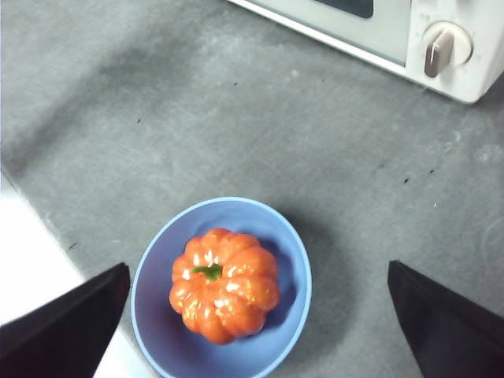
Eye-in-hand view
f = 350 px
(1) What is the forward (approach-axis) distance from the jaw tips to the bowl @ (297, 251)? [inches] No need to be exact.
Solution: approximately 5in
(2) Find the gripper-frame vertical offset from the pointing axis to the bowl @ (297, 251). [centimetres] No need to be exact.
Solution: down: 7cm
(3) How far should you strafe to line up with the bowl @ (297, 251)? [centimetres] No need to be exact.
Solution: right: 3cm
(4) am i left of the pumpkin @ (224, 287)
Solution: nope
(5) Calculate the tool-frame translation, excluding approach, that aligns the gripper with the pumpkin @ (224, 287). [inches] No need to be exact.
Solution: left: 1in, down: 3in
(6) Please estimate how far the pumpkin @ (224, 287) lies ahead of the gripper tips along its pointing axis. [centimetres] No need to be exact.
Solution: approximately 10cm
